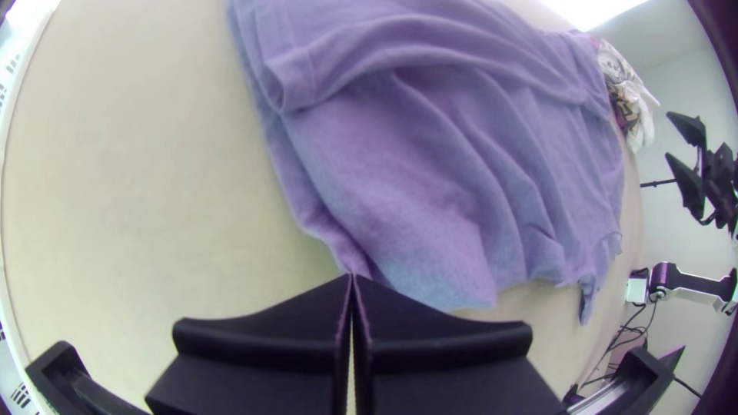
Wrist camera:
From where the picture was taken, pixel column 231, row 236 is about 12.8 cm away.
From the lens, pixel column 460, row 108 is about 16.4 cm away.
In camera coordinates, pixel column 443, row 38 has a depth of 15.6 cm.
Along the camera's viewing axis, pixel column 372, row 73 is 14.2 cm out.
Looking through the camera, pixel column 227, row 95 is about 13.2 cm away.
